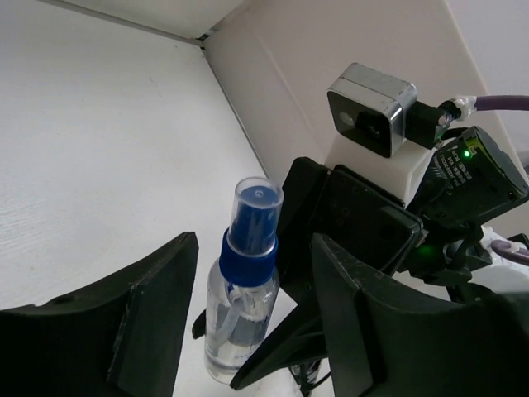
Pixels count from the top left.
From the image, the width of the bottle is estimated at 3.1 cm.
